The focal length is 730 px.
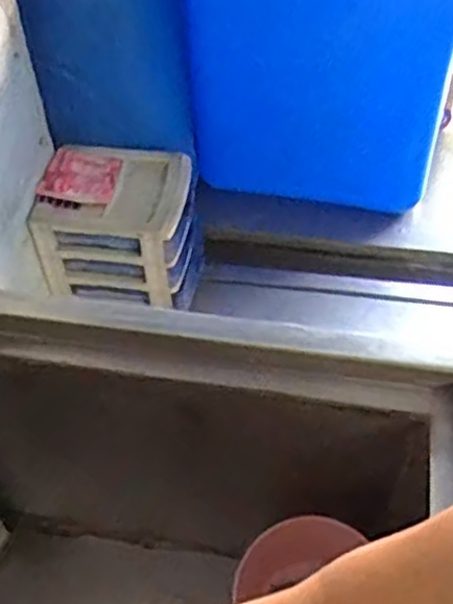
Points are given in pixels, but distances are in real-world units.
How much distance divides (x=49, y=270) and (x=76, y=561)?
14.17 inches

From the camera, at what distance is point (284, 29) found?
0.890 metres

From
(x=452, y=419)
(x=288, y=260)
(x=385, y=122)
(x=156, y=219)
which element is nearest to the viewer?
(x=452, y=419)

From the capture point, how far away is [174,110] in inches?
37.81

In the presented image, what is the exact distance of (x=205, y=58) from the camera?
920 mm

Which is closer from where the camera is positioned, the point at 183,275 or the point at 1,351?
the point at 1,351

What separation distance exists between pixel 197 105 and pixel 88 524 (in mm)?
556

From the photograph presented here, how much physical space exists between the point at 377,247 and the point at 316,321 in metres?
0.150

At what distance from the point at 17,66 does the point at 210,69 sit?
27.0cm

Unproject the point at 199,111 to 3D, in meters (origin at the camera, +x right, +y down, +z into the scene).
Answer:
(-0.036, -0.259, 0.973)

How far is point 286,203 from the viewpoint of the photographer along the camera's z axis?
1056mm

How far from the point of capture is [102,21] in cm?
82.5

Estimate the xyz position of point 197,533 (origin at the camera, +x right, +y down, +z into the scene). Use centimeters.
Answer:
(-3.5, 28.6, 94.3)

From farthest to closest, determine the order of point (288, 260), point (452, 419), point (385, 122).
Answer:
point (288, 260) > point (385, 122) > point (452, 419)

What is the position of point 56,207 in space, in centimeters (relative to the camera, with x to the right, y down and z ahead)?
(-19.8, -11.2, 85.8)

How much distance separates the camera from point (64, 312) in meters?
0.633

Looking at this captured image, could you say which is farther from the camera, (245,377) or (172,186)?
(172,186)

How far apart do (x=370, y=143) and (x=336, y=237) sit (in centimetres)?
14.2

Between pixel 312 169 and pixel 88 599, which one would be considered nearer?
pixel 88 599

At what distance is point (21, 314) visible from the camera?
0.634 meters

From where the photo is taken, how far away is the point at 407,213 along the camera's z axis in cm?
105.0

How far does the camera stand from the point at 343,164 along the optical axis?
1017mm

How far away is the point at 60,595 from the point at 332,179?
64.0 centimetres
